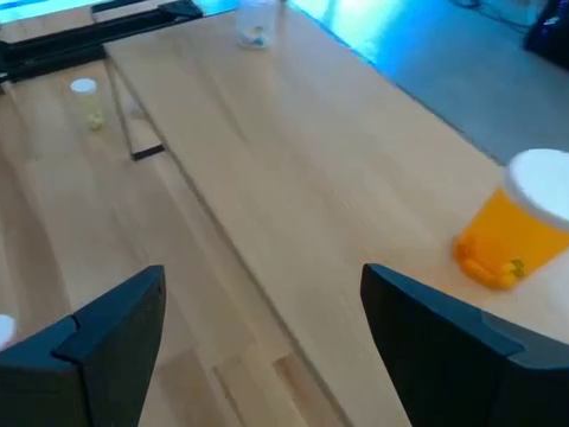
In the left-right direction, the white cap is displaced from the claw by 0.132 metres right.
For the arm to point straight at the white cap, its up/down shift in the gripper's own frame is 0.008 metres up.
